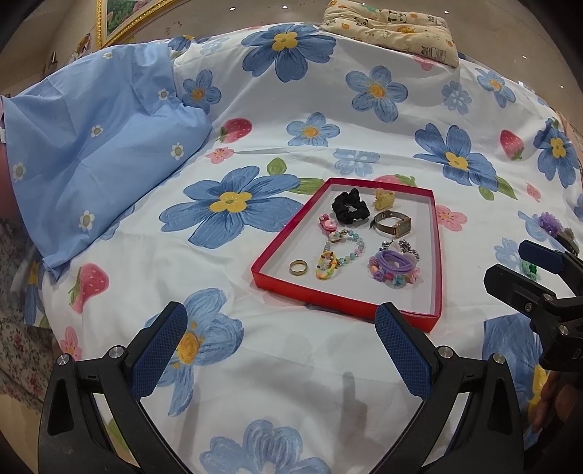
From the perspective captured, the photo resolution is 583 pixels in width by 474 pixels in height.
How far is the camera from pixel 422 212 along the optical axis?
0.339 meters

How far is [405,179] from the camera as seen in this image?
0.418 meters

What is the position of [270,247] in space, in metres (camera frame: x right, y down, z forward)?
(-0.014, 0.009, 0.288)

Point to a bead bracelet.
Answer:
(346,248)

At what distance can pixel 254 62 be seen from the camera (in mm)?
510

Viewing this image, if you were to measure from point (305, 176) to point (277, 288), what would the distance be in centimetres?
30.8

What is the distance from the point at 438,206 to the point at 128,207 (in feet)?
2.215

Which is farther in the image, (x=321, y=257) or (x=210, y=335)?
(x=321, y=257)

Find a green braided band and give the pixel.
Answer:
(530, 269)

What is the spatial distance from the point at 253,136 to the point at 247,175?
0.190 metres

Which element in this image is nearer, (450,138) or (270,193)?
(270,193)

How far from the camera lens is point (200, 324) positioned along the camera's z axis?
18.9cm

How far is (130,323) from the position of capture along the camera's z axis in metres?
0.214

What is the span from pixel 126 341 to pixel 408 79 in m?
0.821

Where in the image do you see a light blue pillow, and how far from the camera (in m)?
(95, 160), 0.394 m

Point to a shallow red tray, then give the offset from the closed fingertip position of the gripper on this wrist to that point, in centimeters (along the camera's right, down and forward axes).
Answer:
(276, 240), offset (-0.6, -3.4, 17.1)

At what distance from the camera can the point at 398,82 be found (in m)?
0.451

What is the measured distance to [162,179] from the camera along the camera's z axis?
525mm

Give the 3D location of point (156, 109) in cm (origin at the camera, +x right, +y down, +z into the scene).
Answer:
(-42.1, -44.1, 58.3)

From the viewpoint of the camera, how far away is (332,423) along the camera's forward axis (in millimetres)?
115

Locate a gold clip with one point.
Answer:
(383,198)

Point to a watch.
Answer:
(395,223)

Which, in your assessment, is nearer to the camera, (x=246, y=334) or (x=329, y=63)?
(x=246, y=334)
